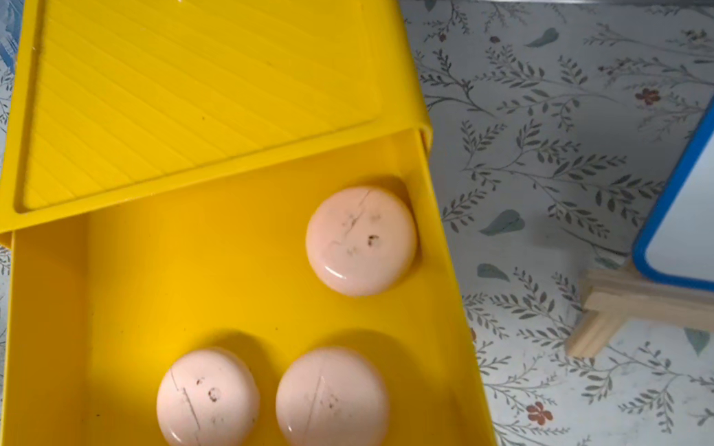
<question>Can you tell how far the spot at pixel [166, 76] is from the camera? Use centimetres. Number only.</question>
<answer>20</answer>
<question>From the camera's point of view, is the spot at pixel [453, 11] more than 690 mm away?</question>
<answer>no</answer>
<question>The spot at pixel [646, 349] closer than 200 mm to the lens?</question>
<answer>no</answer>
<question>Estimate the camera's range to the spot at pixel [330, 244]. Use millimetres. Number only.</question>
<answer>211</answer>
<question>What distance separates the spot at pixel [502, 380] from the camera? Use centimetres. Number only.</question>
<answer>35</answer>
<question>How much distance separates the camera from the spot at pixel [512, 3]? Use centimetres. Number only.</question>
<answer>49</answer>
